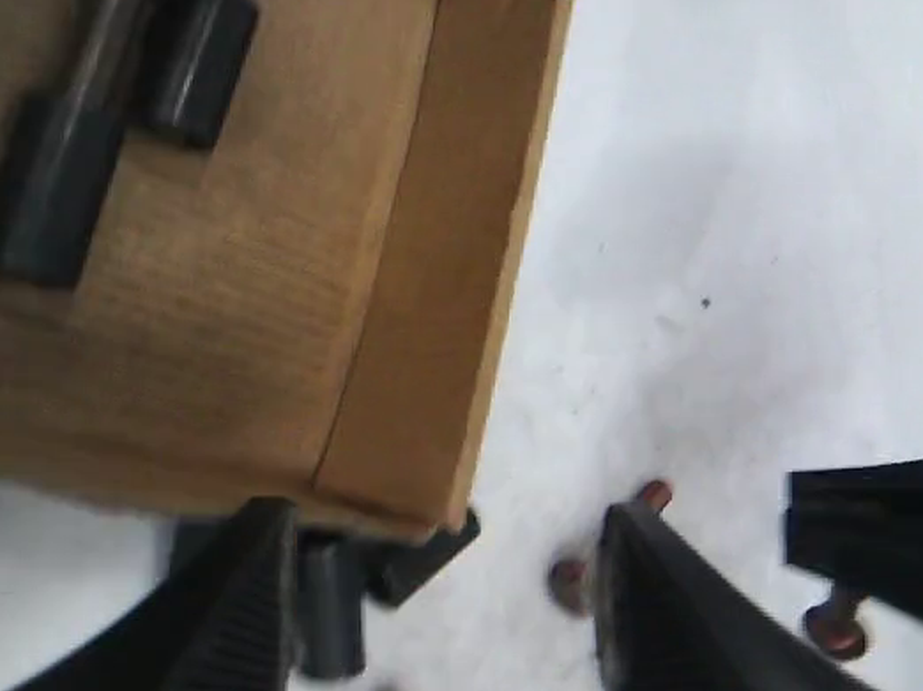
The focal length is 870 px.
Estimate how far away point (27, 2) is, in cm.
16.8
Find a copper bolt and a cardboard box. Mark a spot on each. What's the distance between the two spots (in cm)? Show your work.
Copper bolt: pixel (833, 626), depth ≈ 24.3 cm
Cardboard box: pixel (283, 322), depth ≈ 21.1 cm
Difference across the image ≈ 16.8 cm
Depth difference = 24.3 - 21.1 = 3.2 cm
Straight-line distance = sqrt(difference across the image^2 + depth difference^2) = sqrt(16.8^2 + 3.2^2) = 17.1 cm
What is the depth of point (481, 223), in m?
0.211
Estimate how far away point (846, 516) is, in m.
0.243
